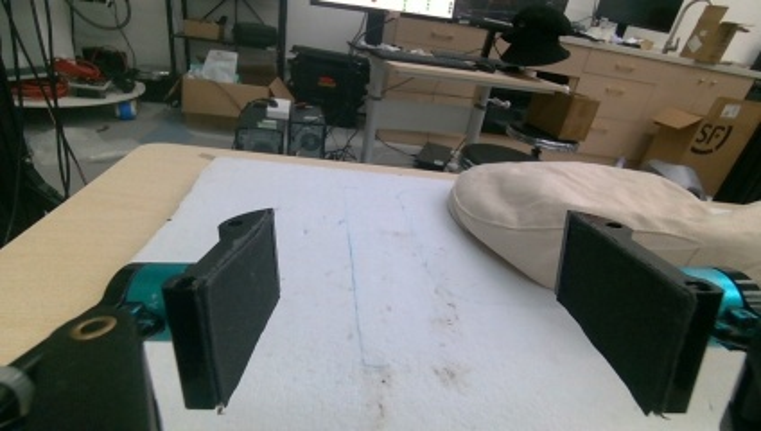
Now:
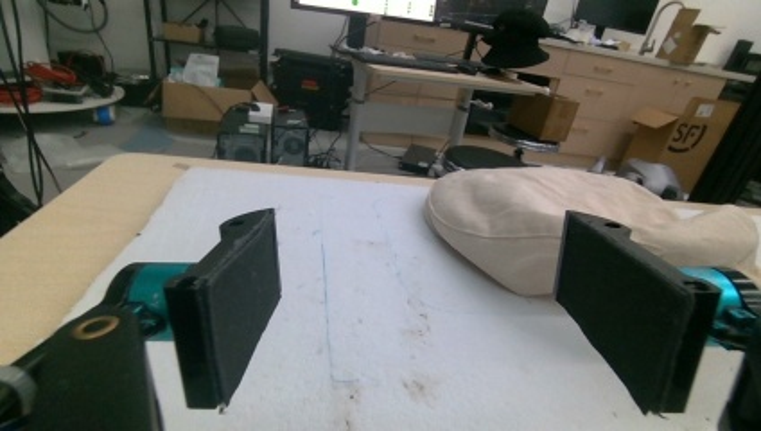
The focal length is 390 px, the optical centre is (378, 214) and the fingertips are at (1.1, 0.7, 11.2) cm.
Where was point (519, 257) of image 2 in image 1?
[548, 249]
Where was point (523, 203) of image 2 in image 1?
[552, 195]
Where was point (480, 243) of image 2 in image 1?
[507, 235]
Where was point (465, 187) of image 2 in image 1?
[491, 180]
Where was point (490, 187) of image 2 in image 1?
[517, 180]
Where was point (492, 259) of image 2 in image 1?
[520, 251]
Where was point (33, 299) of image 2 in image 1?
[72, 278]
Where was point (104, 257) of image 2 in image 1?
[138, 241]
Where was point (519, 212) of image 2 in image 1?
[549, 204]
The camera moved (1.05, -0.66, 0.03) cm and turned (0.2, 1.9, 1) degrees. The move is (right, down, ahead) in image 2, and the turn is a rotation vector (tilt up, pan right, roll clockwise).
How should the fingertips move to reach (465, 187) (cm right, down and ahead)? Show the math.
Same point in image 1: (491, 180)
Lens distortion: small, but the parallax is too slight for a reliable depth
Depth by eye ~ 33.8 cm
Right of the camera = (x - centre x) * depth / focal length = (465 - 378) * 33.8 / 390 = 7.5 cm
Down from the camera = (y - centre y) * depth / focal length = (187 - 214) * 33.8 / 390 = -2.3 cm
Offset = (right, down, depth) - fingertips = (7.5, -2.3, 33.8) - (1.1, 0.7, 11.2) = (6.4, -3.0, 22.6) cm
Between the fingers? no
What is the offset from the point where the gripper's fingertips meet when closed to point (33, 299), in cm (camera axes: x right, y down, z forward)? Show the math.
Same point in image 1: (72, 278)
Lens distortion: small
Corrected for the turn = (72, 278) rotated by (-0.2, -1.9, -1) degrees = (52, 287)
Parallax in x = 52 - 33 = 19 px
Pixels from centre = 52 - 378 = -326 px
Depth = (focal length * move right - pixels from centre * move ahead) / parallax = (390 * 1.05 - (-326) * 0.03) / 19 = (409.5 - (-9.78)) / 19 = 419.28 / 19 = 22.1 cm
Right of the camera ~ -19.8 cm
Down from the camera ~ 4.9 cm
Offset = (right, down, depth) - fingertips = (-19.8, 4.9, 22.1) - (1.1, 0.7, 11.2) = (-20.9, 4.2, 10.9) cm
Between the fingers? no
